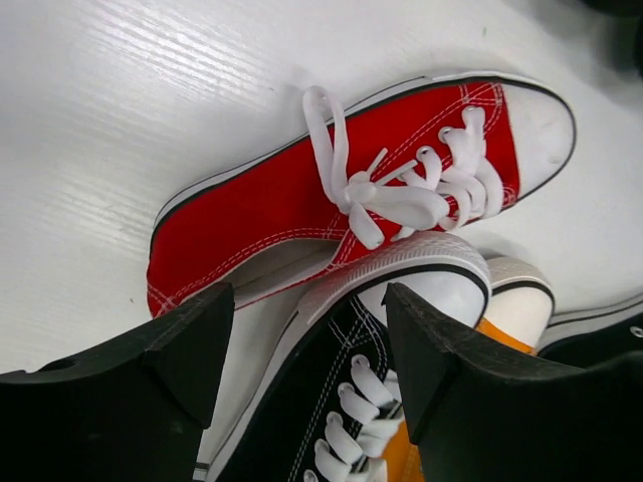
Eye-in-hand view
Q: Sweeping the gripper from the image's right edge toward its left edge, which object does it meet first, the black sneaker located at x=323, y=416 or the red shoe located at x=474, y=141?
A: the red shoe
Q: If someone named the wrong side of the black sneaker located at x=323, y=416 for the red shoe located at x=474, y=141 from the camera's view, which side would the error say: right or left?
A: left
